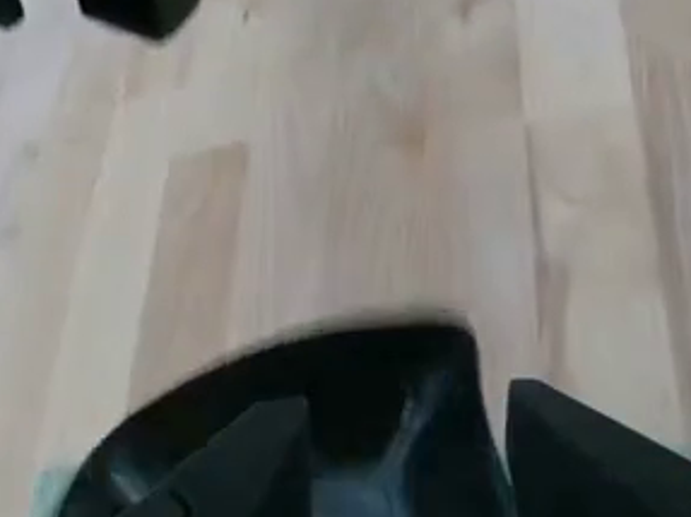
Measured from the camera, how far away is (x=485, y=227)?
34.1cm

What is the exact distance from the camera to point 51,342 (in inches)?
15.39

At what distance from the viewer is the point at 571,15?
0.379 meters

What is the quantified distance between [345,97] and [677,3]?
0.162 meters

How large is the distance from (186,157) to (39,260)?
98 mm

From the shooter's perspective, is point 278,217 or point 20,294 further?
point 20,294

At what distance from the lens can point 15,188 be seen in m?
0.454

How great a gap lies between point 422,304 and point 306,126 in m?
0.123

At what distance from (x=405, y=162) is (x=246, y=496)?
1.014 ft

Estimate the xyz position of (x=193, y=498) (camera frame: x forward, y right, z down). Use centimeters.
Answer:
(7.1, -1.4, 2.2)

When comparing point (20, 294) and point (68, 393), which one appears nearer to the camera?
point (68, 393)

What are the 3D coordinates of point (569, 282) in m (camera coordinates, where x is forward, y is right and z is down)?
(0.316, 0.090, 0.010)

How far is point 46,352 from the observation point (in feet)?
1.276

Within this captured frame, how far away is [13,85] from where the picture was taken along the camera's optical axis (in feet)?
1.651

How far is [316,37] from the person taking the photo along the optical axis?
430mm

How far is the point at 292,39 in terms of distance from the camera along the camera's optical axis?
0.435m

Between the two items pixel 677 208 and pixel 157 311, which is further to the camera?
pixel 157 311
